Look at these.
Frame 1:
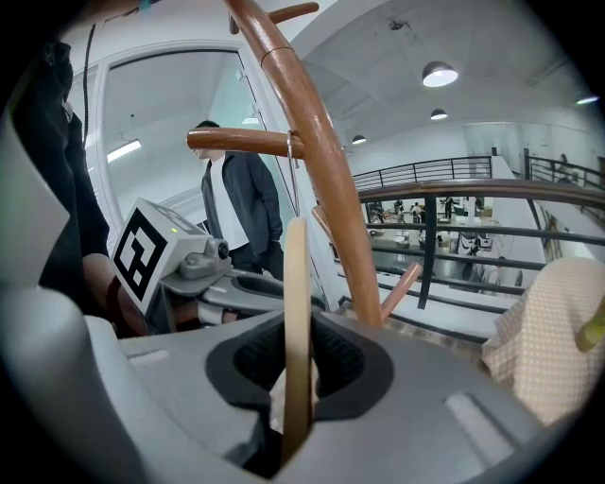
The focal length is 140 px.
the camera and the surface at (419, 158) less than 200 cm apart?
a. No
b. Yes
a
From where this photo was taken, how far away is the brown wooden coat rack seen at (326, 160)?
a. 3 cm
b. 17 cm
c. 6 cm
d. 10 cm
d
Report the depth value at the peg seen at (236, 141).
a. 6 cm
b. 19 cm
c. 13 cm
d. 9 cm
d
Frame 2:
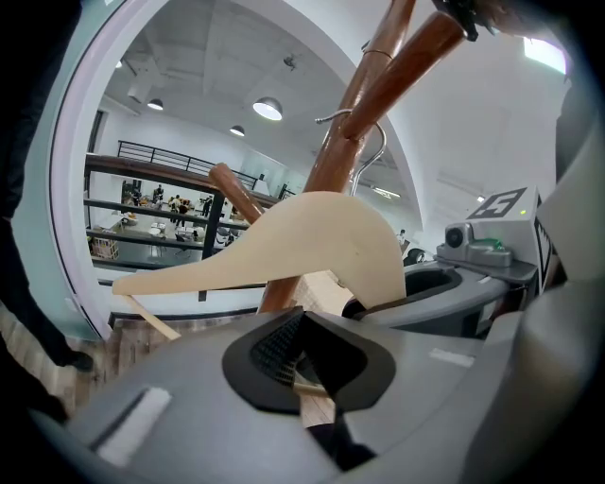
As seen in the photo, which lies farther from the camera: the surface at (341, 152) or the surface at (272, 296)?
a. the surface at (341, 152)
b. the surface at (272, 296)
b
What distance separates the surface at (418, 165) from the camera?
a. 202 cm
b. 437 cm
a
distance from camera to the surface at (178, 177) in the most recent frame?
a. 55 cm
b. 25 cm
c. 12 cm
a
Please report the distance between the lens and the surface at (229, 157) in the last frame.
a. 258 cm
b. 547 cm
b
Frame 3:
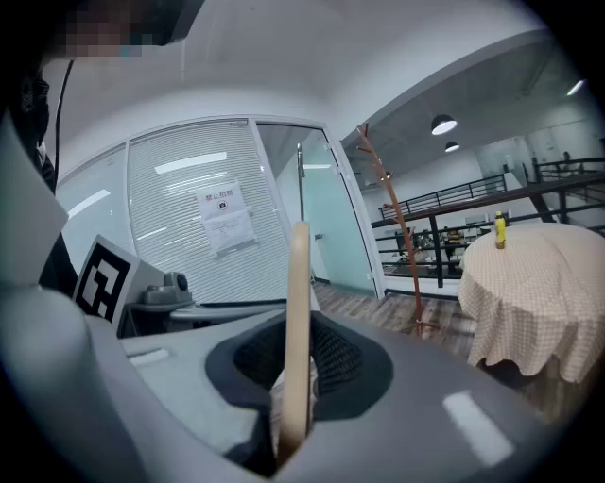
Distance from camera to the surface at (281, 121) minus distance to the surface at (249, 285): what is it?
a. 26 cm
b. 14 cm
a
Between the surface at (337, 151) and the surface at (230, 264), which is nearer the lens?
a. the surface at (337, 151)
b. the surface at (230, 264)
b
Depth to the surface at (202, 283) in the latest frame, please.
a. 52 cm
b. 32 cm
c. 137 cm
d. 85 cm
d
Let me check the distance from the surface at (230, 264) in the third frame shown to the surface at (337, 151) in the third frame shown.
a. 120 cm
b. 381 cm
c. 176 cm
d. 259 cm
c
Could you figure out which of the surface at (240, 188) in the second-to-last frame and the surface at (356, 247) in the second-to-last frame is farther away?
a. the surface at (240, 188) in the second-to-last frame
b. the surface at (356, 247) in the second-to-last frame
a
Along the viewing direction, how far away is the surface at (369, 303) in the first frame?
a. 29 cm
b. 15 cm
b
